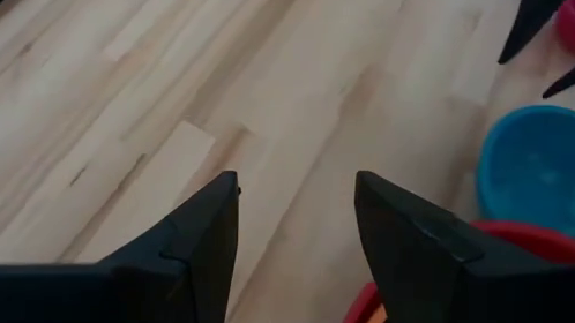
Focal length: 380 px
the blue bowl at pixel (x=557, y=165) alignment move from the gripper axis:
right by 0.265 meters, down by 0.101 meters
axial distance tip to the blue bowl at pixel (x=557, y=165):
0.223 meters
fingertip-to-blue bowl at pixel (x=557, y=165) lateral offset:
right by 0.265 meters
